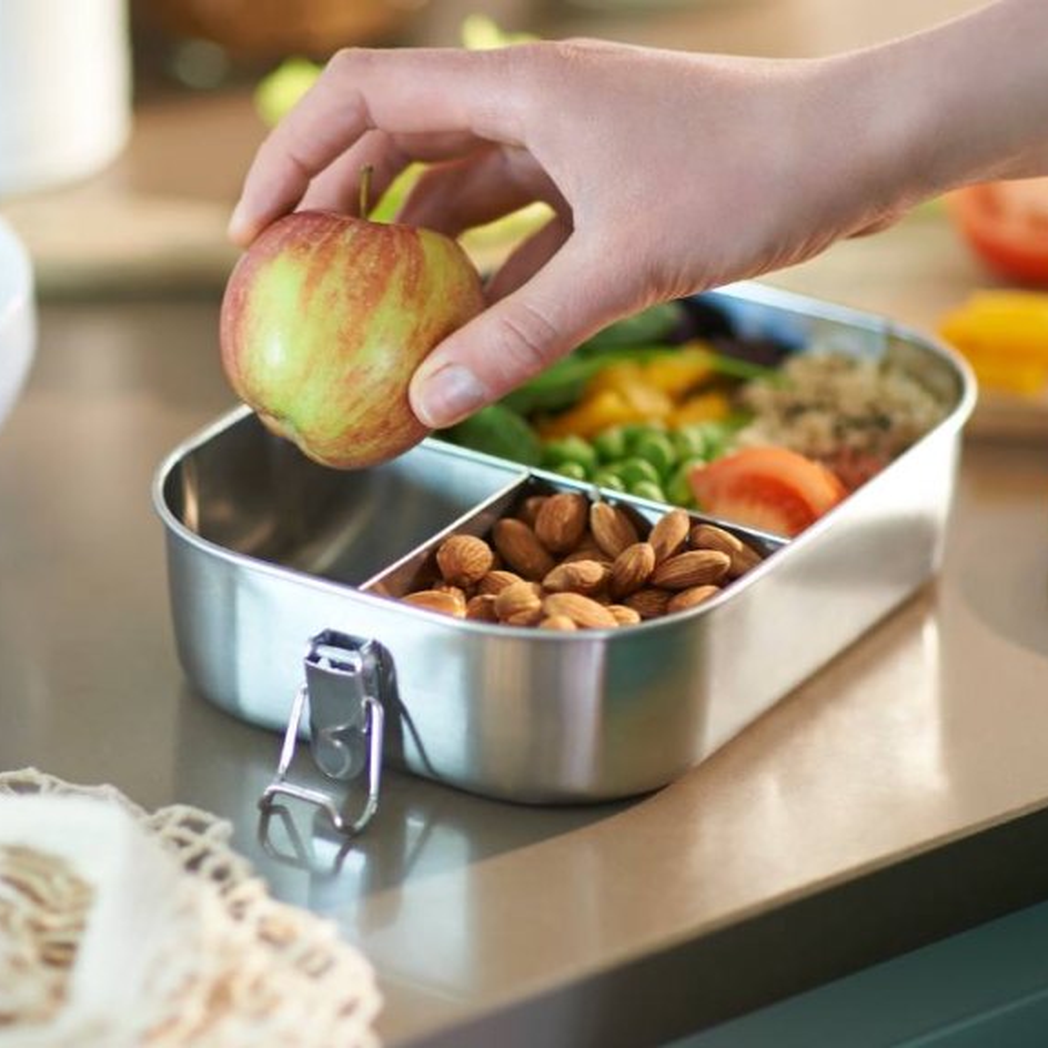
What's the spatial distance between the red and green apple seen at column 342, row 330 and the yellow pepper on board seen at column 1028, row 333 in cm? I'd say 30.9 cm.
Say which is nearer to the lens: the pile of almonds seen at column 579, row 568 or the yellow pepper on board seen at column 1028, row 333. The pile of almonds, by the look of it.
How far is the red and green apple seen at column 342, row 330 from where the picture was taken in cm? About 90.7 cm from the camera.
What distance separates the lunch box latch seen at column 339, row 725 from the camera in cm? Close to 90.1 cm.
From the stainless steel lunch box seen at column 512, row 681, how far is the lunch box latch seen at column 339, row 725 in cm? They're about 5.2 cm apart.
What's the length of the vector from pixel column 816, row 399 to the pile of almonds seen at column 579, row 568 in cm? Roughly 15.9 cm.
So how far away from us is the stainless steel lunch box seen at column 512, row 681 in this picture in cm? About 87.8 cm from the camera.
How far would I have to move to get from pixel column 102, row 282 to pixel column 91, row 453 in a straight line in cm? It's about 11.8 cm.
